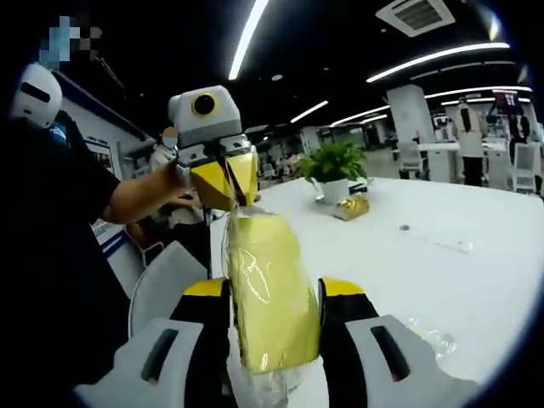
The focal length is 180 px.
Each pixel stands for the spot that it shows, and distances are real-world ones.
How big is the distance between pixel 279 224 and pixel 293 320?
0.050m

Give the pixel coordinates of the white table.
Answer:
[459,255]

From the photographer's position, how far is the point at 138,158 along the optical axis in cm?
235.1

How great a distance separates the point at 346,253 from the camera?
46.4cm

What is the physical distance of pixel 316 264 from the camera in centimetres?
46.2

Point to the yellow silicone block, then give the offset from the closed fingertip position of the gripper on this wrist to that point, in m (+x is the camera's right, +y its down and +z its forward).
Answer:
(268, 297), offset (-0.014, -0.014, -0.058)

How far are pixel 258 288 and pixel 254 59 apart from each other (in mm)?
3366

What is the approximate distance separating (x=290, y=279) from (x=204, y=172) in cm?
8.3

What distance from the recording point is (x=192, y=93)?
0.154 m

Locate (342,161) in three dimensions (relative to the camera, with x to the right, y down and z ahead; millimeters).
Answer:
(314, -187, 772)

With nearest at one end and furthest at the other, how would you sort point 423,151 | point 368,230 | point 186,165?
point 186,165 < point 368,230 < point 423,151

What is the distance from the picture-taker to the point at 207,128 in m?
0.171

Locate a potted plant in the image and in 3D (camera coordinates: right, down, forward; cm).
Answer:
[333,166], at (27.3, -16.2, 77.9)

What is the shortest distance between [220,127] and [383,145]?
5.557 meters

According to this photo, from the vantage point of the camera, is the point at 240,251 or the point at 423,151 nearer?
the point at 240,251

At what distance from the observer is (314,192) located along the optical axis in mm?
1276

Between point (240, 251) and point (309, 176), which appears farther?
point (309, 176)

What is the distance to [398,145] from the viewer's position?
103.21 inches

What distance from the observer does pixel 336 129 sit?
4.951 m

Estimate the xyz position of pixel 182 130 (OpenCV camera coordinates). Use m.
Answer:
(-0.098, -0.076, 0.164)
